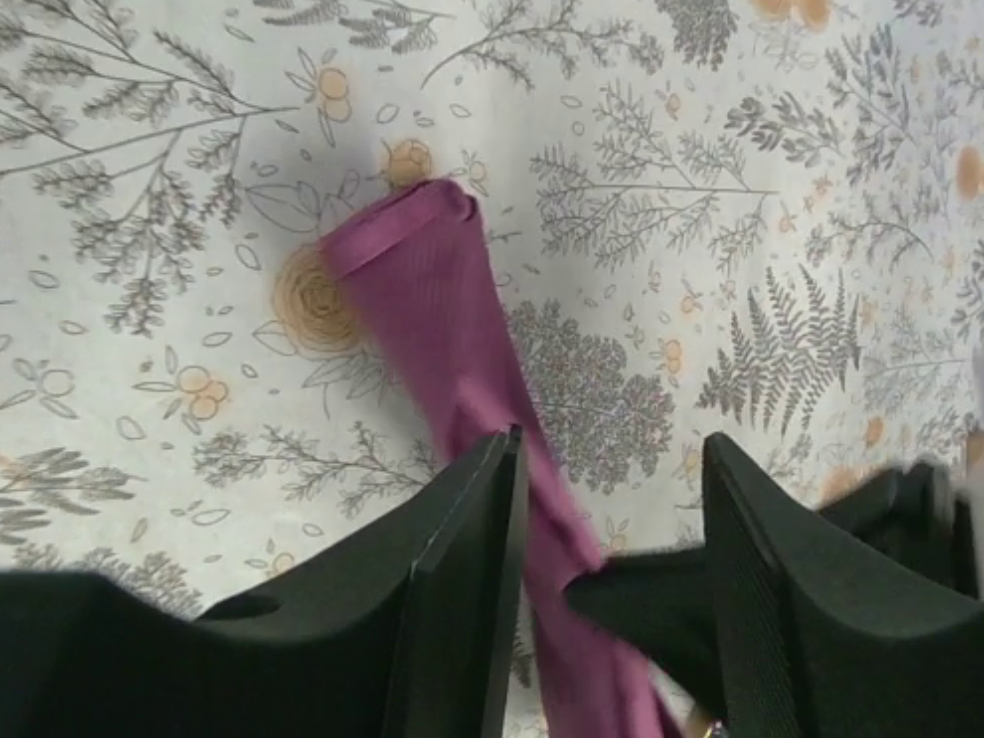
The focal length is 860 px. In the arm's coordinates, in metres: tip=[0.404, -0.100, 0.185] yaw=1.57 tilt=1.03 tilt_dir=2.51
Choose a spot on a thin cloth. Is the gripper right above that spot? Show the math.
Thin cloth: at (450, 299)
Where the gripper would land: (231, 349)
Error right in the image ≈ 0.055 m
Error up in the image ≈ 0.016 m
Image right, in the arm's axes = (cos(yaw), sin(yaw)) = (cos(1.57), sin(1.57)) = (0.001, 1.000)
Image up, in the arm's axes = (-sin(yaw), cos(yaw)) = (-1.000, 0.001)
Move = error right × image right + error up × image up = 0.055 × (0.001, 1.000) + 0.016 × (-1.000, 0.001) = (-0.016, 0.055) m
New position = tip + move = (0.404, -0.100) + (-0.016, 0.055) = (0.388, -0.045) m
Distance to move = √((-0.016)² + 0.055²) = 0.057 m
Lined up (within 0.02 m)? 0.057 ≥ 0.02, so no
